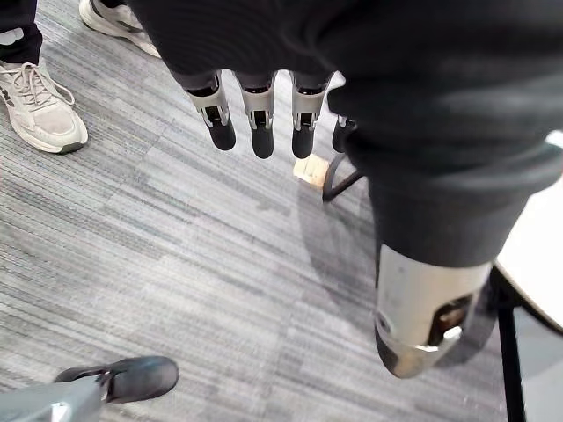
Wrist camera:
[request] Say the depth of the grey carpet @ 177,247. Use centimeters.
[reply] 55.4cm
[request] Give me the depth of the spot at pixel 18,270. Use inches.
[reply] 17.7in
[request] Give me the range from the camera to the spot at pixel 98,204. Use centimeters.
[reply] 52.6cm
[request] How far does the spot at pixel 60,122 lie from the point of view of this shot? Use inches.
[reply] 21.4in
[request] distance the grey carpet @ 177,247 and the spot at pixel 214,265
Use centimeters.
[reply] 8.5cm
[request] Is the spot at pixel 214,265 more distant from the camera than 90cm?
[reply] no
